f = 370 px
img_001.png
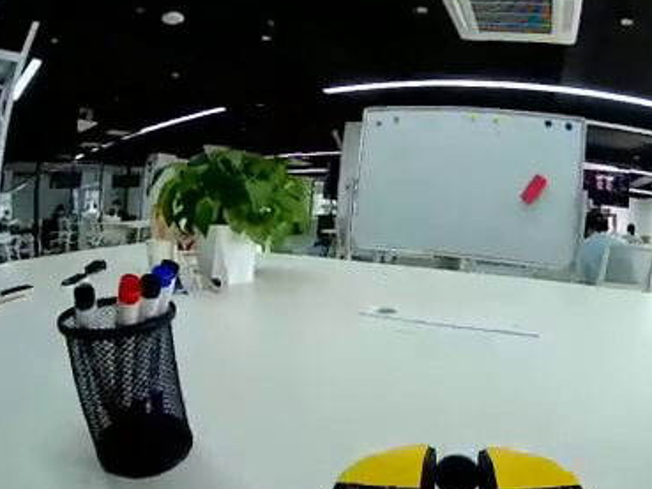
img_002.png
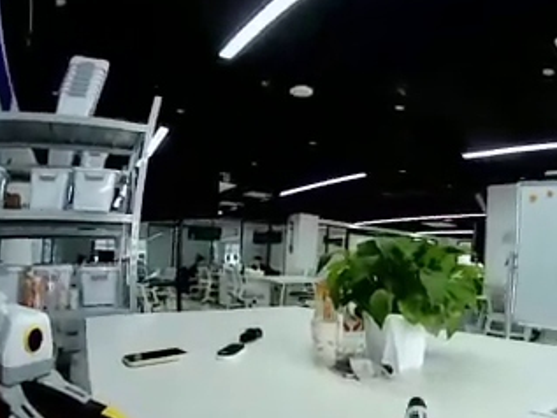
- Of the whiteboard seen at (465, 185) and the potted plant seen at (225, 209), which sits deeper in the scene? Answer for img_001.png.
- the whiteboard
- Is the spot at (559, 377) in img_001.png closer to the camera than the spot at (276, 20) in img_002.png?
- yes
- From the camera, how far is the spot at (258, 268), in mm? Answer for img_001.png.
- 1045 mm
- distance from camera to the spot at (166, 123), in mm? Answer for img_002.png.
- 4651 mm
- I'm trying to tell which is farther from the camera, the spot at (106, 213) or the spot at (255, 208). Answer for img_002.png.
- the spot at (255, 208)
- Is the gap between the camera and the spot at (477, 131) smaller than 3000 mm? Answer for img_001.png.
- yes
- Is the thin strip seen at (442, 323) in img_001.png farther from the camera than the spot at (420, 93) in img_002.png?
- no
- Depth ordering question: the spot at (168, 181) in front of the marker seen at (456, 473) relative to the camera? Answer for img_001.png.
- no
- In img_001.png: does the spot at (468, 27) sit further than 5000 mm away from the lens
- no
